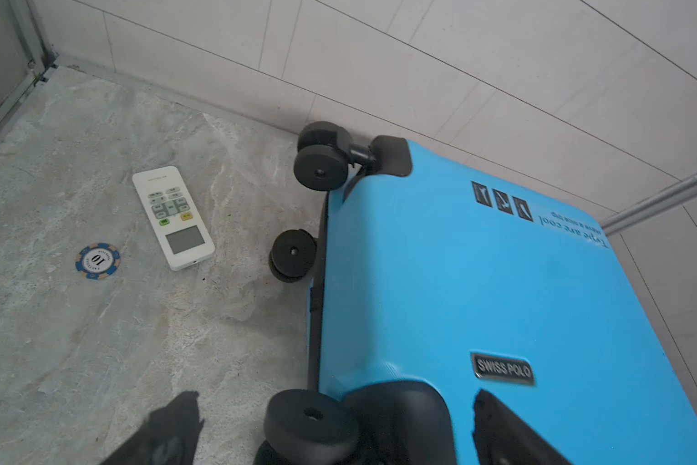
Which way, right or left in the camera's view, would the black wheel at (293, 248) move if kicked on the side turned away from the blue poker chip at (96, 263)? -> Left.
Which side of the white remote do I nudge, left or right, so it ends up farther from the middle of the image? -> Right.
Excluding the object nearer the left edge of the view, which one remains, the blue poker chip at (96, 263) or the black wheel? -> The black wheel.
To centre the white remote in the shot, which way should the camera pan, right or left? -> Left.
